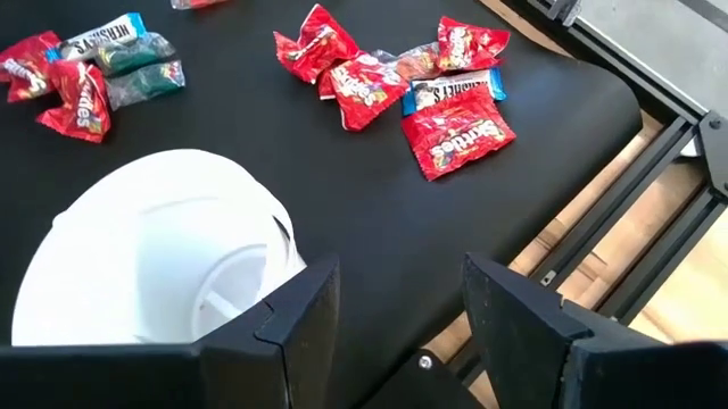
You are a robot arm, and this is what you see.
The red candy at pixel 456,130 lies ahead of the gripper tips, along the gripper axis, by 8.9 inches.
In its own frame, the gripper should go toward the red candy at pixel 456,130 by 2.5 inches to the right and 0.1 inches up.
